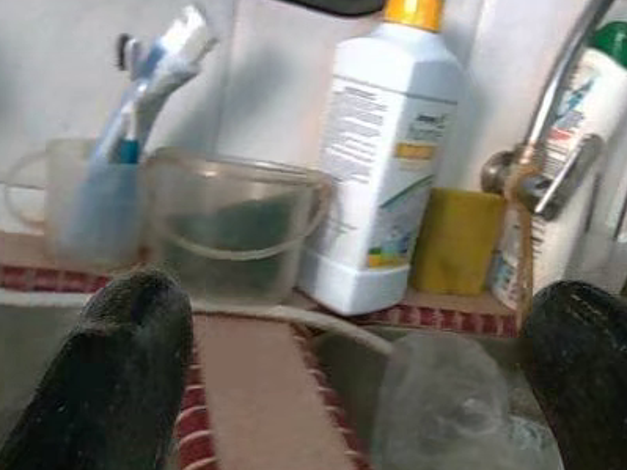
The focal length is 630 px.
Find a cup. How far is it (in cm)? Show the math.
Pixel: (91, 222)
Edges: (72, 139), (72, 263)
Span in the image = 263 - 139 = 124 px
Actual span ≈ 8.6 cm
Distance from the camera = focal length · actual span / span in the image = 630 · 8.6 / 124 = 43.7 cm
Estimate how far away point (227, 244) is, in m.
0.396
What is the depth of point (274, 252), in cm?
41.0
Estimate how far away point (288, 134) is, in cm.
50.5
